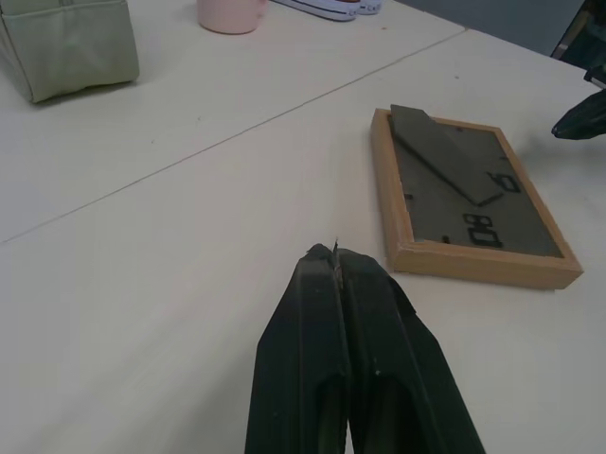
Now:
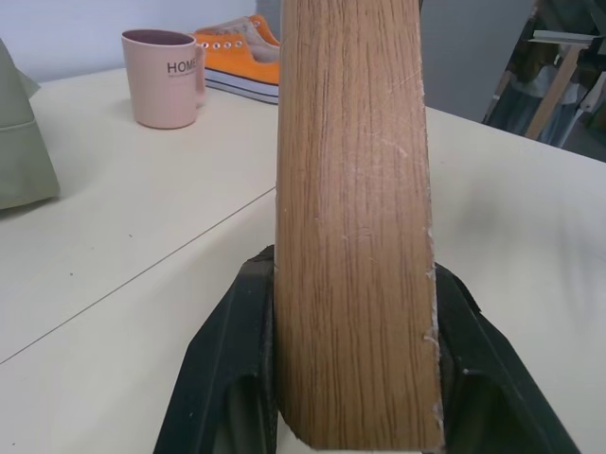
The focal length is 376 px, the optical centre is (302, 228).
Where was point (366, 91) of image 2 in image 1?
out of view
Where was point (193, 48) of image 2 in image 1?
out of view
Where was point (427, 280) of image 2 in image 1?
moved
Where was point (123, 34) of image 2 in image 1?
out of view
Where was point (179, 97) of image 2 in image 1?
[244, 3]
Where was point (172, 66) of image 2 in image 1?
out of view
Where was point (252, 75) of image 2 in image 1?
out of view
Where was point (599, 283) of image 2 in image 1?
out of view
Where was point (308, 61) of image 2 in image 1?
out of view
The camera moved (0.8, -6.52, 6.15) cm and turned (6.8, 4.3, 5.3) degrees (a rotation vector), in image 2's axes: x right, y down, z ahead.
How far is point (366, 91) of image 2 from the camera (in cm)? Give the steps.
Same point in image 1: out of view, so can't triangulate
Depth by eye ≈ 7.2 cm
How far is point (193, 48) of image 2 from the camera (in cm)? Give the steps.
Same point in image 1: out of view, so can't triangulate
Depth by eye ≈ 37.6 cm
